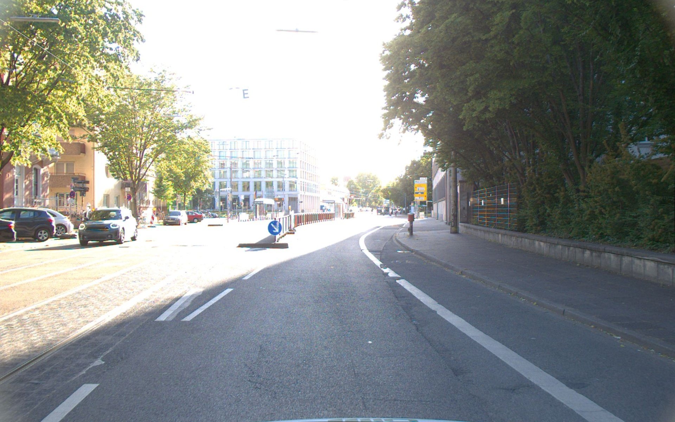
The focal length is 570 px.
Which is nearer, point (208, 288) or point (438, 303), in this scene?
point (438, 303)

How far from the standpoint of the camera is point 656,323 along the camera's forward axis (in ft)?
25.2

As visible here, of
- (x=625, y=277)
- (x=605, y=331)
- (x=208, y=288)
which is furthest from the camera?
(x=625, y=277)

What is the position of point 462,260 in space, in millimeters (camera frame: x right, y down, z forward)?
(3591, 1516, 17000)

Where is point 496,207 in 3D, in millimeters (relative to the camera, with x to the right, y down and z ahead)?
(7290, -14, 26938)

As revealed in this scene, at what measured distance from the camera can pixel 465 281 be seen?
42.9 feet

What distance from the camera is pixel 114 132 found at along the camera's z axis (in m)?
50.4

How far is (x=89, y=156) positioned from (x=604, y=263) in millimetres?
48629

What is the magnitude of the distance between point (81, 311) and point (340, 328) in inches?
157

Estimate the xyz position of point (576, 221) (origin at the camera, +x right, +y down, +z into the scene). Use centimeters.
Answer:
(738, 43, 1796)

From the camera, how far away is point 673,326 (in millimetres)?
7458

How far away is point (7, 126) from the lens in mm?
25463

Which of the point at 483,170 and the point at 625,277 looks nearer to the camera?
the point at 625,277

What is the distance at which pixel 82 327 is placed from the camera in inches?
286

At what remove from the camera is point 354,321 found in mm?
8043

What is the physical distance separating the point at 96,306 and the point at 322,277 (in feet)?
18.2

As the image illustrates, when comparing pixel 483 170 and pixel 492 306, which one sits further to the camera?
pixel 483 170

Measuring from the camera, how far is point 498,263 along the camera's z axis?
624 inches

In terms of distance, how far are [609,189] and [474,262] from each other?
4.03 meters

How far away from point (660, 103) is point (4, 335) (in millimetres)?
11905

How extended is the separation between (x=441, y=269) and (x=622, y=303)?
6.64 meters

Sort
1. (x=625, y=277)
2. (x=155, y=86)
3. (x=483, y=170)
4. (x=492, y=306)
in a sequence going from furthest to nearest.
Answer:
(x=155, y=86), (x=483, y=170), (x=625, y=277), (x=492, y=306)

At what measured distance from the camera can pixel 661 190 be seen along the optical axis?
14085 mm
